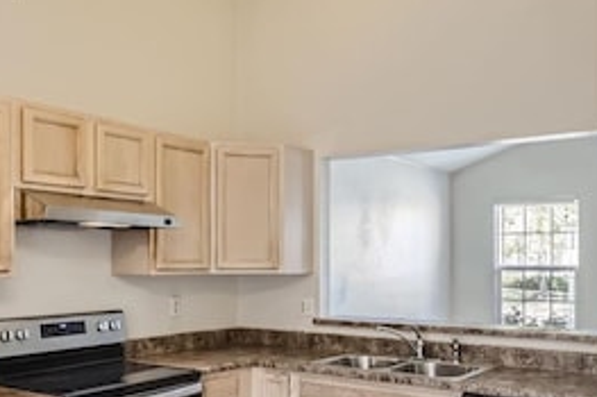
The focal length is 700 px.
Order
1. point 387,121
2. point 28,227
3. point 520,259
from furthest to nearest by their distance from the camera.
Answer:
1. point 520,259
2. point 387,121
3. point 28,227

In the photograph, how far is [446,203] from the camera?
20.3ft

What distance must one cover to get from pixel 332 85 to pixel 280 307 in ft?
4.63

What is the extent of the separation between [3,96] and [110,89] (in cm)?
82

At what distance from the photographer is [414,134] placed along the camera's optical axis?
388cm

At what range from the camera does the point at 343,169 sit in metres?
4.42

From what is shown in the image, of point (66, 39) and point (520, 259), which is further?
point (520, 259)

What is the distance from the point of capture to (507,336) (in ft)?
11.5

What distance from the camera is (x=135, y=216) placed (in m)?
3.28

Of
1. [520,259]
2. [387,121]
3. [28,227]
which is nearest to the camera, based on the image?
[28,227]

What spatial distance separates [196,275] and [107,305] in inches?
22.4

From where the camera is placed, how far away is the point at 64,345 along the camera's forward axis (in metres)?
3.41

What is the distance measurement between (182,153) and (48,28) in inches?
35.8

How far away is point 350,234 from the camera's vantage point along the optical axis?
4.60m

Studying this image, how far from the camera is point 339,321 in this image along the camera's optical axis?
4.11 m

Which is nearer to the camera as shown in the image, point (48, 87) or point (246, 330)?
point (48, 87)

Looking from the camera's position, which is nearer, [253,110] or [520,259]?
[253,110]

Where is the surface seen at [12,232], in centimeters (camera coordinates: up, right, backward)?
(-15, -121, -293)

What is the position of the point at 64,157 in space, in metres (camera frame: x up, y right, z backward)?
(0.18, -1.07, -3.20)

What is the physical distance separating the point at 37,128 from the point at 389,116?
1.90 metres

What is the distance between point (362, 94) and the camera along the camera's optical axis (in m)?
4.11

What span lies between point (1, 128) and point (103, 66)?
104 centimetres

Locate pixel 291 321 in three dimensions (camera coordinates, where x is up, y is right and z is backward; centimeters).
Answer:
(-78, -4, -432)
